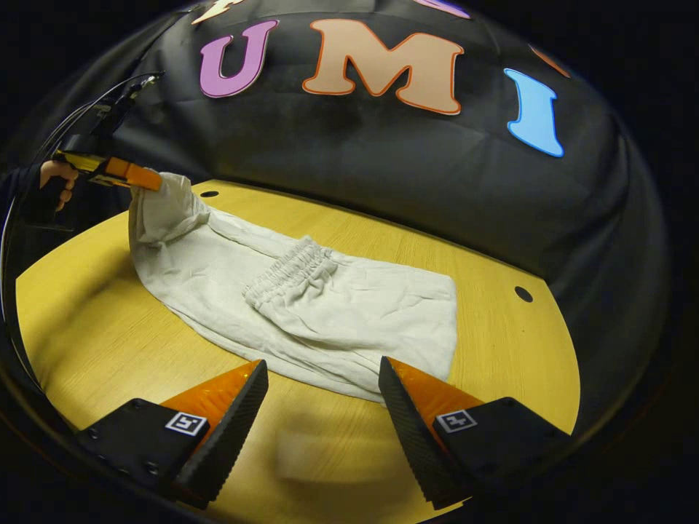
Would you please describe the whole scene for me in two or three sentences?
A pale garment with a gathered waistband lies partly folded on a yellow wood-look table, and a hand-held orange and black gripper is holding it at the far left. Two more gripper fingers reach in from the bottom of the view. Behind the table hangs a dark covering decorated with large colourful letters.
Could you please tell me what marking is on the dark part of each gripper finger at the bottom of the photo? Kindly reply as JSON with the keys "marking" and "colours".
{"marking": "square fiducial-style tag", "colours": ["black", "white"]}
Would the elastic waistband at (289,271) be more than 50cm from the camera in this shot? (Y/N)
N
Which is closer: the spot at (371,264), the spot at (278,366)?
The spot at (278,366)
How far away does the spot at (451,165) sit from the point where this was shot, in cm?
43.7cm
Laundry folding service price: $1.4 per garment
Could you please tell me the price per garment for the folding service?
$1.4 per garment
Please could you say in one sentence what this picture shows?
A wide-angle view shows pale trousers being folded on a yellow table with orange and black grippers, in front of a black backdrop with colourful letters.
Would the cream trousers at (306,306) be more than 50cm from the camera in this shot? (Y/N)
N
